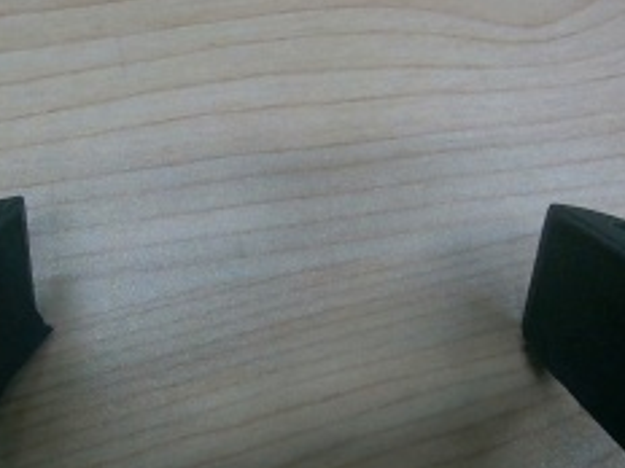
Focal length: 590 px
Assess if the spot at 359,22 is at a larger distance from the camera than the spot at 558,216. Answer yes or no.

Yes

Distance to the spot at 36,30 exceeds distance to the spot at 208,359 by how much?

2.1 cm

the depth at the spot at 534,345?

10.2 cm

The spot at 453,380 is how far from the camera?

10.0 cm

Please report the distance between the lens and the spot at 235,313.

9.8 cm

